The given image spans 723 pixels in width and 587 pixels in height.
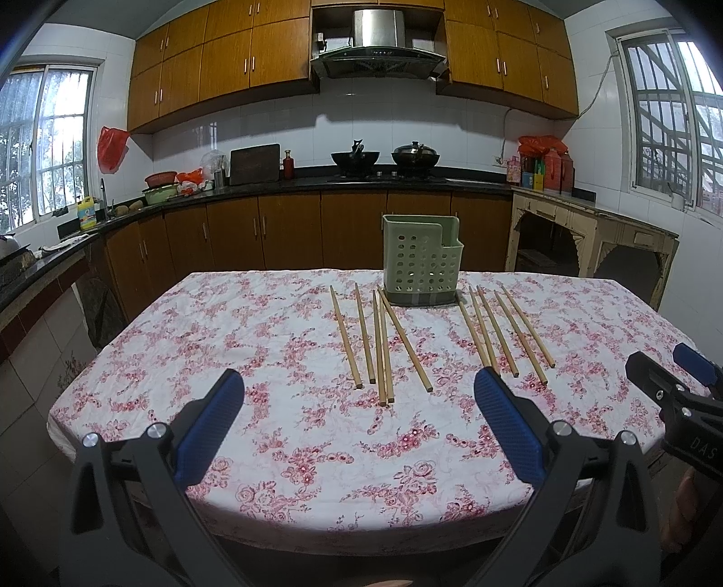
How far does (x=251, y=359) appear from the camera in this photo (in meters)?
0.339

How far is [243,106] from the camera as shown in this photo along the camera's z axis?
1.701 meters

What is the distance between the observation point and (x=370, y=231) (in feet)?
5.225

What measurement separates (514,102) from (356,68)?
120.1cm

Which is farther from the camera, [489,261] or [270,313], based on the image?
[489,261]

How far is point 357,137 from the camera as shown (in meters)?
1.834

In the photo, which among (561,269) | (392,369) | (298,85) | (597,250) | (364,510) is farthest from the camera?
(298,85)

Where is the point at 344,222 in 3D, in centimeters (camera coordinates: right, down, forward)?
(-9.8, -42.1, 157.2)

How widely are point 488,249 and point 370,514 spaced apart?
5.631 feet

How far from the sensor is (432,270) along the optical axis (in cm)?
44.3

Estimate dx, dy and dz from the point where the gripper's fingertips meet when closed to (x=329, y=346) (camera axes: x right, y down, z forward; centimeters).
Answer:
(-4.2, 3.5, 23.9)

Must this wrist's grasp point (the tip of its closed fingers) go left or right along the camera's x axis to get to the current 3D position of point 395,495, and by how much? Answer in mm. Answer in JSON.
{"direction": "right", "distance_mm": 28}

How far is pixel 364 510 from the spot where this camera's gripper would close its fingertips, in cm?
14.0

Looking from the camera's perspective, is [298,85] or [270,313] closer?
[270,313]

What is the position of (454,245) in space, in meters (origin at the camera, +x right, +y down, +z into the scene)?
(0.165, -0.088, 0.469)

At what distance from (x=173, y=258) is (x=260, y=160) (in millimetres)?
983

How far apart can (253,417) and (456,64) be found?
2.053 metres

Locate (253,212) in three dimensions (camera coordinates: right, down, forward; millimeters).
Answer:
(-648, -497, 1535)

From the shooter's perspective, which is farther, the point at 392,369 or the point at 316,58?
the point at 316,58

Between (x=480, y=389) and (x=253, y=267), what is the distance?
1766 mm

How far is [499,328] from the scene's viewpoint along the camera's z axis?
39.3 cm

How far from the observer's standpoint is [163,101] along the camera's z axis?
4.313ft

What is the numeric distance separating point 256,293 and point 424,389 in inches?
14.50

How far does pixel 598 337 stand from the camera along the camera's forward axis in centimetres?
35.1

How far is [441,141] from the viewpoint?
5.987 ft

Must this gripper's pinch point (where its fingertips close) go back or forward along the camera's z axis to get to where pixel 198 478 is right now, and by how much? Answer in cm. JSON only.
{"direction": "back", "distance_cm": 6.7}

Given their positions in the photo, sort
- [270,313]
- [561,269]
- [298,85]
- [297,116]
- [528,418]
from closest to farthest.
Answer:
1. [528,418]
2. [270,313]
3. [561,269]
4. [298,85]
5. [297,116]
